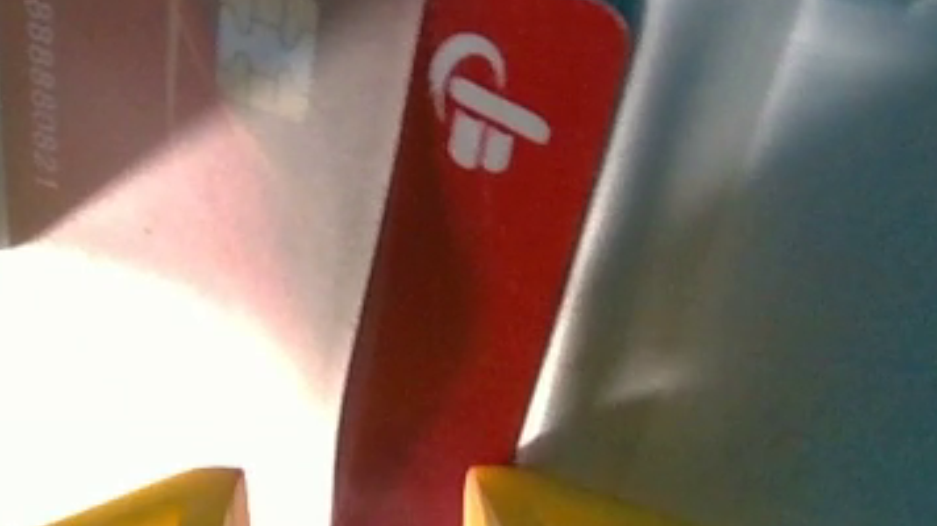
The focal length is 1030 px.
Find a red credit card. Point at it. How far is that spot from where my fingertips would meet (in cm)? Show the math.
Where the fingertips would meet: at (358, 519), depth ~ 9.3 cm
Red credit card: at (517, 59), depth ~ 7.2 cm
Forward = object depth - fingertip depth = 7.2 - 9.3 = -2.1 cm
Right of the fingertips ~ 1.1 cm
Down from the fingertips ~ -4.0 cm
Straight-line distance = sqrt(forward**2 + right**2 + down**2) = sqrt((-2.1)**2 + 1.1**2 + (-4.0)**2) = 4.6 cm
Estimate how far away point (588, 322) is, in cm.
7.9
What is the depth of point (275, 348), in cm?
9.7
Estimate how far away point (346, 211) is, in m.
0.085
